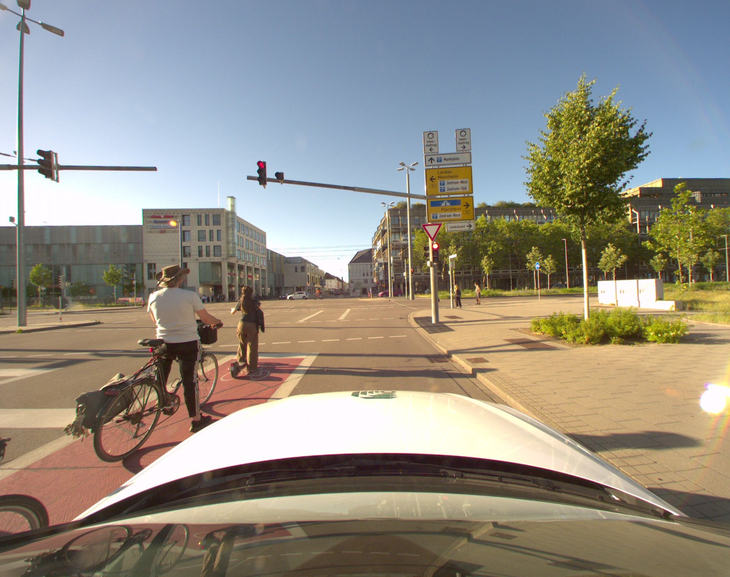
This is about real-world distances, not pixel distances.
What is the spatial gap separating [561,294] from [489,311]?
2165 cm

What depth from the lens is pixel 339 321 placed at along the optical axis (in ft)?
41.1

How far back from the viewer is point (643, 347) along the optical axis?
5.55 meters

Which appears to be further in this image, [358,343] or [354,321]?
[354,321]

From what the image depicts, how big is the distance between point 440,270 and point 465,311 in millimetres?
48327

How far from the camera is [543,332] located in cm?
766

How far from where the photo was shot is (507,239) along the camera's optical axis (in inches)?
2575

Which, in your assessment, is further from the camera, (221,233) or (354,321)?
(221,233)

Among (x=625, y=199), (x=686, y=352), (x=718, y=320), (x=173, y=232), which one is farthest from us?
(x=173, y=232)

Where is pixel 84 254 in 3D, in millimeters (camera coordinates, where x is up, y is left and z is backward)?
(6978, 62166, -59383)

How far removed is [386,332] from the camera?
30.3 feet

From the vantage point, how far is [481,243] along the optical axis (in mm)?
61981

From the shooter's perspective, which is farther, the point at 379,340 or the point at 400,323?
the point at 400,323

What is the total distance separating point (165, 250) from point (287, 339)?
68500 mm

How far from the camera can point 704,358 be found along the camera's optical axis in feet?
15.1

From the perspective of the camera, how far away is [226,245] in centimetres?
6262

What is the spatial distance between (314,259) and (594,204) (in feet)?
107

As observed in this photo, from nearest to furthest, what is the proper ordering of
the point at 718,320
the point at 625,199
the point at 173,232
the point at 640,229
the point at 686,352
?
the point at 686,352 < the point at 625,199 < the point at 718,320 < the point at 173,232 < the point at 640,229

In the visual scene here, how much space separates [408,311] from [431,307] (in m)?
3.82

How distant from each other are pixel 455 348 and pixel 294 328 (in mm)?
6531

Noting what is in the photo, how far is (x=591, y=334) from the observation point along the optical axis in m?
6.12

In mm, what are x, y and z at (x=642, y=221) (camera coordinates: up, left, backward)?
(16294, -68421, -68496)

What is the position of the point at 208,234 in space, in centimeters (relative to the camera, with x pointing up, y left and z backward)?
(1163, 3634, -6157)
